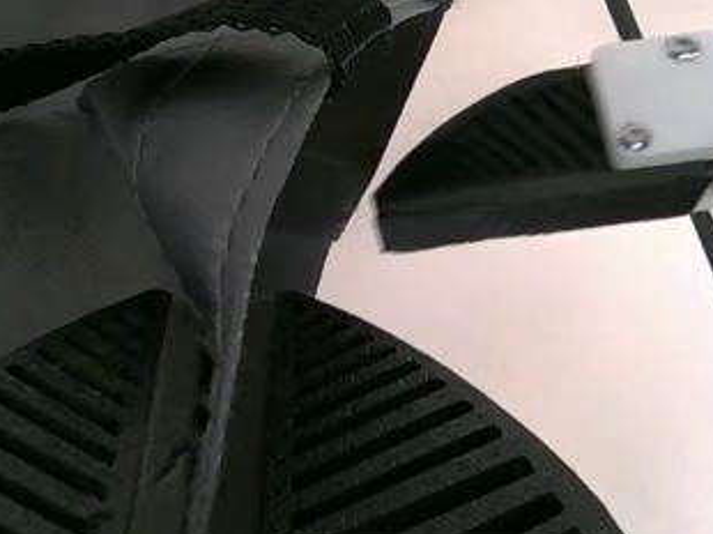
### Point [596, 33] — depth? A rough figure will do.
It's 50 cm away.

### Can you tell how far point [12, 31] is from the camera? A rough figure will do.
Maybe 32 cm.

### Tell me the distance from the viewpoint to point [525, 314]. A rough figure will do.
Its depth is about 44 cm.

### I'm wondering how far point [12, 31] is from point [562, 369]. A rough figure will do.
Somewhere around 29 cm.

